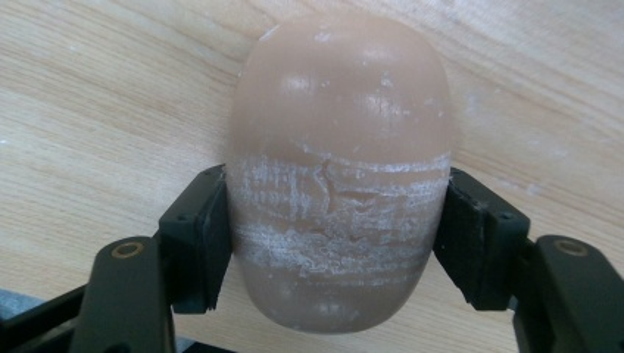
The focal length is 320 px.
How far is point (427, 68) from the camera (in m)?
0.071
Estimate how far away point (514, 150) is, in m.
0.103
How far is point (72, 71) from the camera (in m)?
0.095
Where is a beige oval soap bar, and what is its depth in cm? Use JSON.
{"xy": [339, 155], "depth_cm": 6.7}
